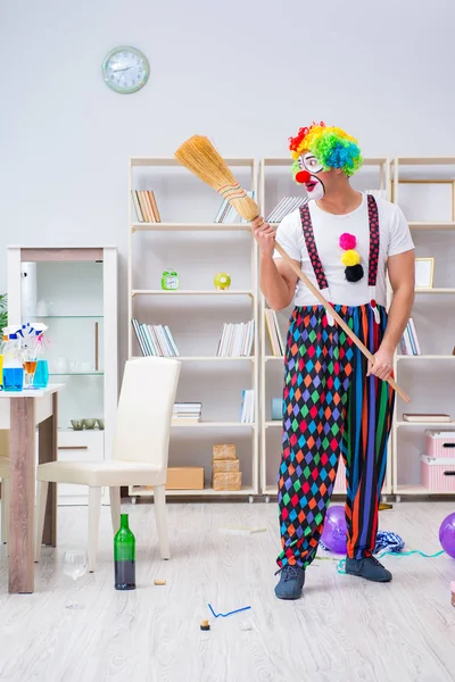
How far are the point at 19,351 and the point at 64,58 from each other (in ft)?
8.48

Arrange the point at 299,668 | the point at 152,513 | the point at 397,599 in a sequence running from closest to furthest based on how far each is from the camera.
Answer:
the point at 299,668 < the point at 397,599 < the point at 152,513

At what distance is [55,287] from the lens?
4629mm

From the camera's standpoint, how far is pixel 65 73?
4926 millimetres

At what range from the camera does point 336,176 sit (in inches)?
109

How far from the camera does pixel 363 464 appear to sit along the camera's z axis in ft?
9.25

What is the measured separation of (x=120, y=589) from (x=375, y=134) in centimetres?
320

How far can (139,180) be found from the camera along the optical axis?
4938 millimetres

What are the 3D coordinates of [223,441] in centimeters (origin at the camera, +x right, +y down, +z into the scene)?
(-2, 59, 491)

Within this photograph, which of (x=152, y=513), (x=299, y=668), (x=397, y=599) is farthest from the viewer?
(x=152, y=513)

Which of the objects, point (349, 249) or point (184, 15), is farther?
point (184, 15)

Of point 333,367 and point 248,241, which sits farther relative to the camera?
point 248,241

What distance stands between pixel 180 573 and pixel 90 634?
739 millimetres

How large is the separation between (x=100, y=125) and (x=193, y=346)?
1402 mm

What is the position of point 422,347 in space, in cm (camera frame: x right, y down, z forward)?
(114, 4, 493)

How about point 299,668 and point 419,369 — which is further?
point 419,369

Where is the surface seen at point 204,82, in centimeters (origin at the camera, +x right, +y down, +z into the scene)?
(-14, -151, 493)

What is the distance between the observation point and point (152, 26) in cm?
493

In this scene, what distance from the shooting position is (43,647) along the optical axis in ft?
7.25

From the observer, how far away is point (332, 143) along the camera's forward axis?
273 centimetres

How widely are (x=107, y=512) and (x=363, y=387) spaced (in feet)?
6.73

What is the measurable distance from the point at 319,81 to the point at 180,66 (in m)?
0.82

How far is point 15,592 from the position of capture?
108 inches
